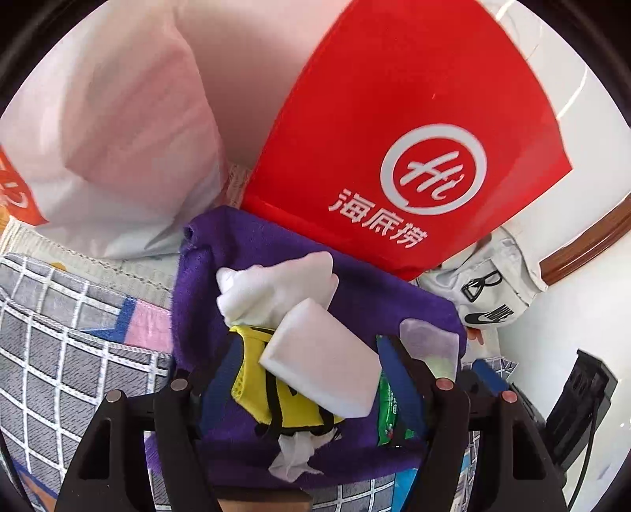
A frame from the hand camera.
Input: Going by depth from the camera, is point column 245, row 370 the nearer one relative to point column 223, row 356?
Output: nope
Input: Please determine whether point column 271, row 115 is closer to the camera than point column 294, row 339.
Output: nope
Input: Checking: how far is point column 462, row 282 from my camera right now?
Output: 293 millimeters
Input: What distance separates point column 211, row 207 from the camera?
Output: 191 millimeters
